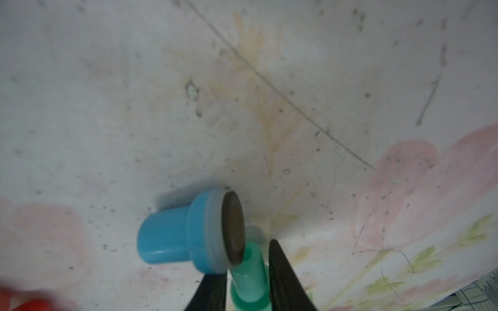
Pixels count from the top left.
Please find the distance between the blue stamp seen at x=188, y=236 and the gripper's fingertips. Use cm. A rough figure will do. Answer in JSON. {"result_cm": 5}
Is 3.6 centimetres more than the distance from the fingertips to the teal stamp seen at x=249, y=276? Answer in JSON. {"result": true}
